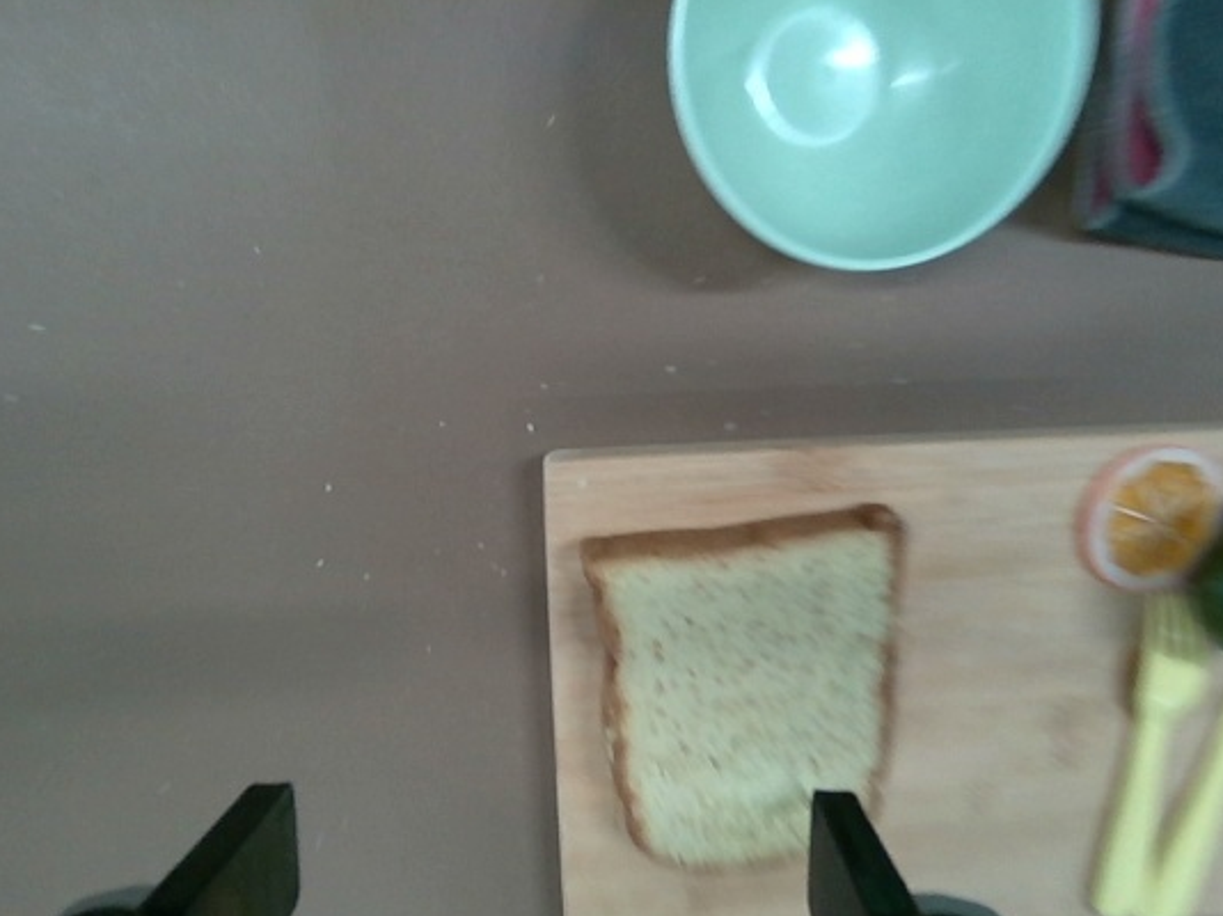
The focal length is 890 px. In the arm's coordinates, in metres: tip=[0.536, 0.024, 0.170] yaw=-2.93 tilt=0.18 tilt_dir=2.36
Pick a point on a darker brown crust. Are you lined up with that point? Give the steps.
Darker brown crust: pixel (601, 553)
Going straight down, the gripper lands at: (539, 535)
Error right in the picture ≈ 0.022 m
Error up in the picture ≈ -0.005 m
Picture right, in the arm's axes = (cos(yaw), sin(yaw)) = (cos(-2.93), sin(-2.93)) = (-0.978, -0.210)
Picture up, in the arm's axes = (-sin(yaw), cos(yaw)) = (0.210, -0.978)
Move = error right * picture right + error up * picture up = 0.022 * (-0.978, -0.210) + (-0.005) * (0.210, -0.978) = (-0.023, 0.000) m
Goal = tip + move = (0.536, 0.024) + (-0.023, 0.000) = (0.513, 0.024) m
Distance to move = sqrt((-0.023)^2 + 0.000^2) = 0.023 m
Lined up (within 0.02 m)? 0.023 >= 0.02, so no
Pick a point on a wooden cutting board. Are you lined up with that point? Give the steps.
Wooden cutting board: pixel (1013, 644)
Going straight down, the gripper lands at: (539, 535)
Error right in the picture ≈ 0.188 m
Error up in the picture ≈ -0.055 m
Picture right, in the arm's axes = (cos(yaw), sin(yaw)) = (cos(-2.93), sin(-2.93)) = (-0.978, -0.210)
Picture up, in the arm's axes = (-sin(yaw), cos(yaw)) = (0.210, -0.978)
Move = error right * picture right + error up * picture up = 0.188 * (-0.978, -0.210) + (-0.055) * (0.210, -0.978) = (-0.195, 0.014) m
Goal = tip + move = (0.536, 0.024) + (-0.195, 0.014) = (0.341, 0.038) m
Distance to move = sqrt((-0.195)^2 + 0.014^2) = 0.196 m
Lined up (within 0.02 m)? 0.196 >= 0.02, so no
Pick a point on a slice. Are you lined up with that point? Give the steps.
Slice: pixel (747, 633)
Going straight down, the gripper lands at: (539, 535)
Error right in the picture ≈ 0.074 m
Error up in the picture ≈ -0.036 m
Picture right, in the arm's axes = (cos(yaw), sin(yaw)) = (cos(-2.93), sin(-2.93)) = (-0.978, -0.210)
Picture up, in the arm's axes = (-sin(yaw), cos(yaw)) = (0.210, -0.978)
Move = error right * picture right + error up * picture up = 0.074 * (-0.978, -0.210) + (-0.036) * (0.210, -0.978) = (-0.080, 0.020) m
Goal = tip + move = (0.536, 0.024) + (-0.080, 0.020) = (0.456, 0.044) m
Distance to move = sqrt((-0.080)^2 + 0.020^2) = 0.082 m
Lined up (within 0.02 m)? 0.082 >= 0.02, so no
